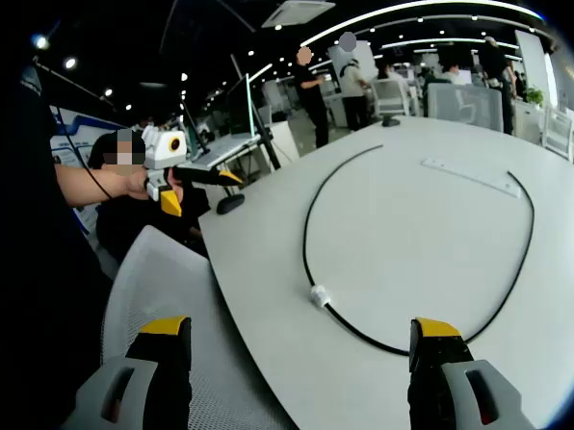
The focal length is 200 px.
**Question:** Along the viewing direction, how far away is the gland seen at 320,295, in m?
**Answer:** 0.248 m

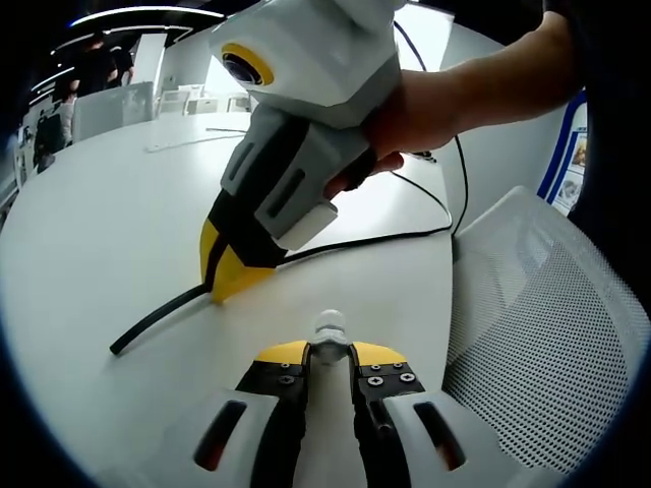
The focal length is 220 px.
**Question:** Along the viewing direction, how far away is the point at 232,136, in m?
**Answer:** 0.487 m

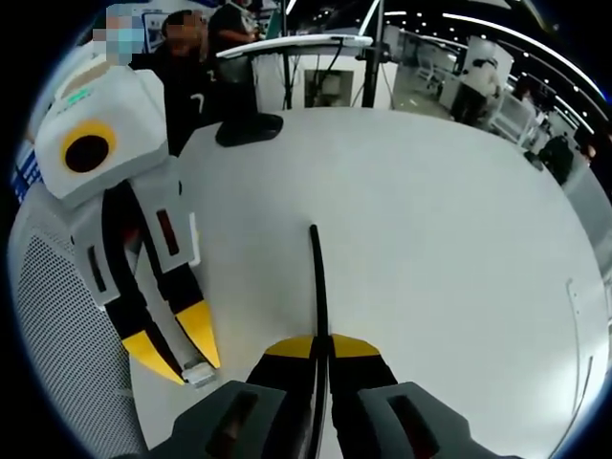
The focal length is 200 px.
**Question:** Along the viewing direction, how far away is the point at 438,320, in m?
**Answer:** 0.123 m

